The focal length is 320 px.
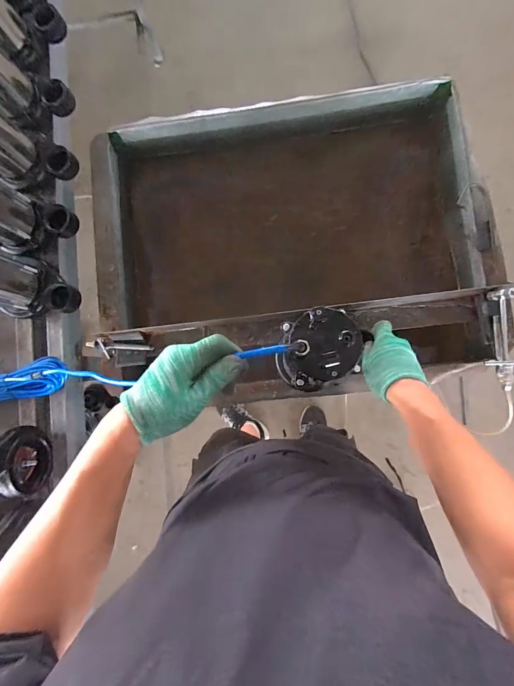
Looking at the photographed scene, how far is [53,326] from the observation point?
2.166 feet

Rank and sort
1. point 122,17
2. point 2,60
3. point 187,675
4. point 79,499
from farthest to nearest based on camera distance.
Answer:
point 122,17, point 2,60, point 79,499, point 187,675

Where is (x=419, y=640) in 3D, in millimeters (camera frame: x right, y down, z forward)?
(90, 165, 173)

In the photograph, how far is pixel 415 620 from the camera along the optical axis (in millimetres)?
184

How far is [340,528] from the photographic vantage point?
0.26 metres

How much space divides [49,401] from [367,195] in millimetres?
832

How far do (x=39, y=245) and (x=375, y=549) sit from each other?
75.7 centimetres

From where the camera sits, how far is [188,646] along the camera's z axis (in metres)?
0.18

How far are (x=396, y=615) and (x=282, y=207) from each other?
813 millimetres

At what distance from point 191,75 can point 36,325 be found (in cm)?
164.3

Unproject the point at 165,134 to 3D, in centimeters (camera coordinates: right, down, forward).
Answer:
(-19.1, -43.5, 69.8)

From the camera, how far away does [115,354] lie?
636 millimetres

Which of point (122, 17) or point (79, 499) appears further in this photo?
point (122, 17)

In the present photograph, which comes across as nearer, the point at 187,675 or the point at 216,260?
the point at 187,675

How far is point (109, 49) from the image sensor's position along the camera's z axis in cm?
132.0

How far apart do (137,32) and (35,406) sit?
1707 millimetres

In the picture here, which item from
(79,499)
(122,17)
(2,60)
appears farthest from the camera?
(122,17)

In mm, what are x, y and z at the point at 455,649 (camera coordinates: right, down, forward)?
(108, 167, 170)

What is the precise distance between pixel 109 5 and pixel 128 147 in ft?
3.95

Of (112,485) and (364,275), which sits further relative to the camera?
(364,275)

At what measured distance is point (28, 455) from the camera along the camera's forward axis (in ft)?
1.99

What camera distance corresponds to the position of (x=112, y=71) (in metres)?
1.35

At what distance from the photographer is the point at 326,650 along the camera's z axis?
0.17 m
